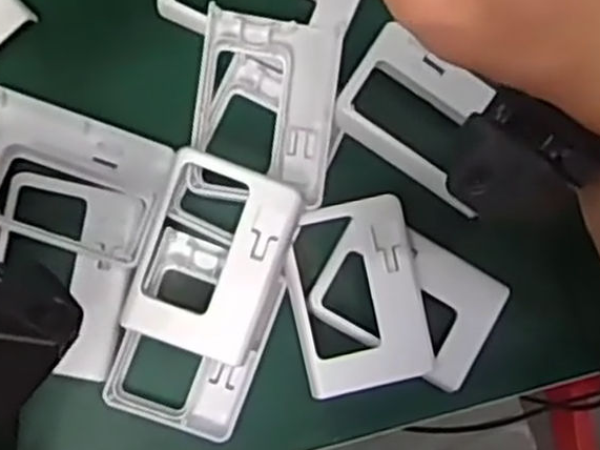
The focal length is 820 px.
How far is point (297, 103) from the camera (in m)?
0.402
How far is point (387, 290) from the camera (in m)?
0.407
